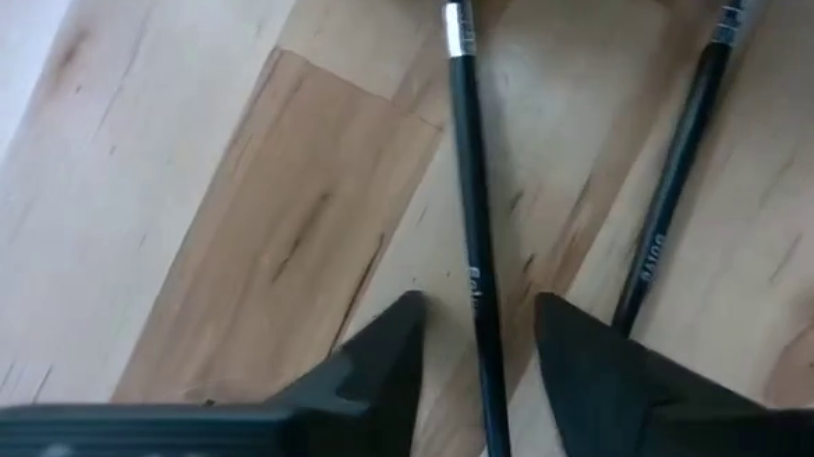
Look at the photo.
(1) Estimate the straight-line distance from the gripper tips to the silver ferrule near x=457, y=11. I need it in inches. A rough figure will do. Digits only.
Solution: 3
